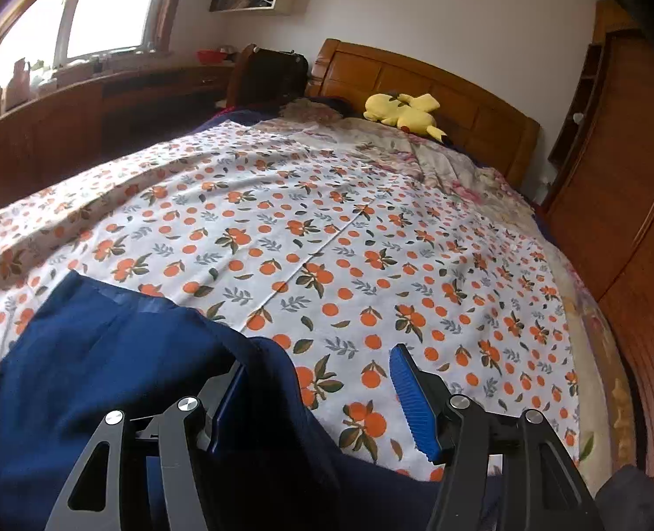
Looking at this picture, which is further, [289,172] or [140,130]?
[140,130]

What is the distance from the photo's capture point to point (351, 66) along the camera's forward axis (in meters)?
1.340

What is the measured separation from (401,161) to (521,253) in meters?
0.603

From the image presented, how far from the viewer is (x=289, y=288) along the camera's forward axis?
33.4 centimetres

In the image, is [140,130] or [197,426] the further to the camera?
[140,130]

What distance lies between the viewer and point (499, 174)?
1.170m

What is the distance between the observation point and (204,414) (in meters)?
0.067

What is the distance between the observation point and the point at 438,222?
0.612 meters

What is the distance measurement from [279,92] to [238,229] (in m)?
1.216

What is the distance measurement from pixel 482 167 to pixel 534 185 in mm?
559

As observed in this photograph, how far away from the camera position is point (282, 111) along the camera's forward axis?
3.802 feet

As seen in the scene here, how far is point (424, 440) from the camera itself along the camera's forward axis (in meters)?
0.067

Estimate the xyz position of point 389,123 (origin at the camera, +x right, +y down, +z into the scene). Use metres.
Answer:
(0.325, -0.758, 1.261)

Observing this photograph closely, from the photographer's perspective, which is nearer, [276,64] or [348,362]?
[348,362]

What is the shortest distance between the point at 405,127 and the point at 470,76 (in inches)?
25.96

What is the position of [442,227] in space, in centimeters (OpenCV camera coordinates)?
(27.1, -9.1, 58.7)

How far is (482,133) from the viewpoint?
1274 millimetres

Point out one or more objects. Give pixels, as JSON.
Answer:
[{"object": "garment", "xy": [85, 356]}]
